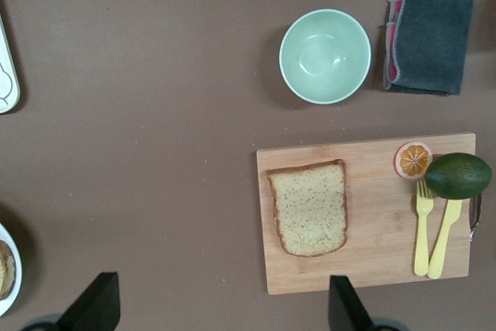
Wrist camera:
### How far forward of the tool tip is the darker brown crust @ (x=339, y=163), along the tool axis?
Along where the gripper points, the separation between its tips and the darker brown crust @ (x=339, y=163) is 36.8cm.

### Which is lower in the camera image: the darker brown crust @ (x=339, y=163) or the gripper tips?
In the camera image, the gripper tips appear lower than the darker brown crust @ (x=339, y=163).

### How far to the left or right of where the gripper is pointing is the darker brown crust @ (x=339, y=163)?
Lining my fingers up with the darker brown crust @ (x=339, y=163) takes a sideways move of 14.6cm to the right.

